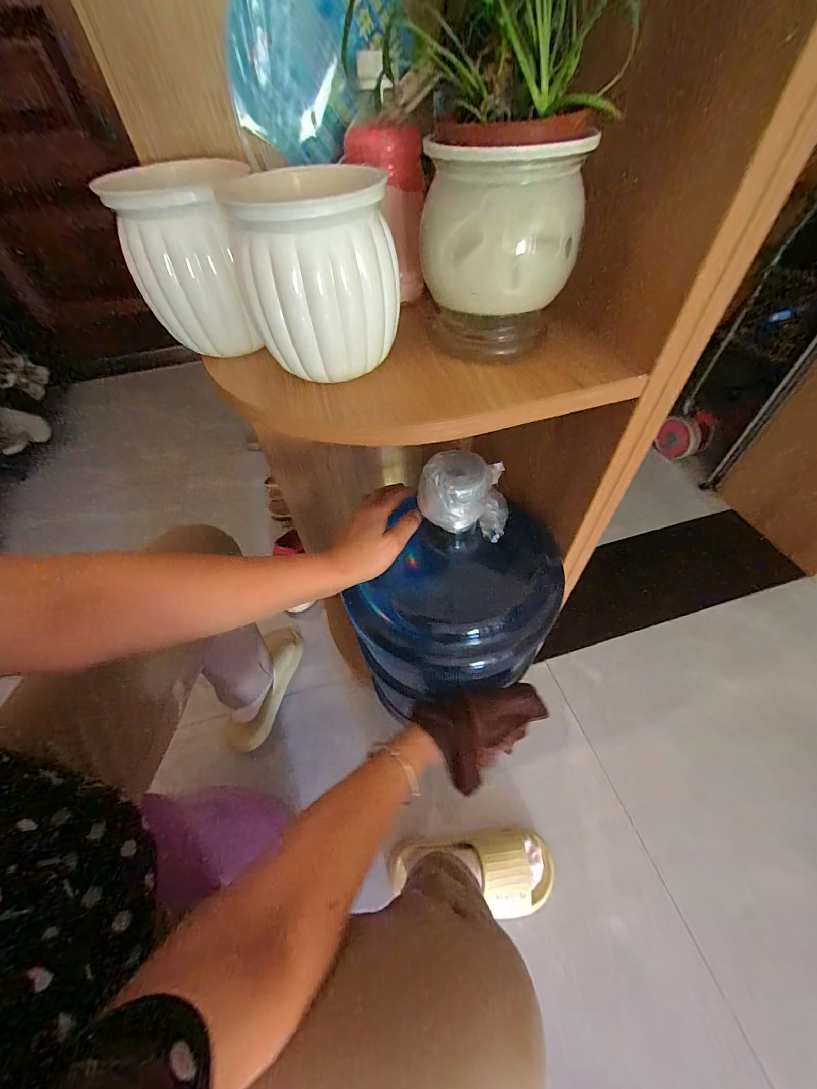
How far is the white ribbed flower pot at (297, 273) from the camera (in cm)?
27.3
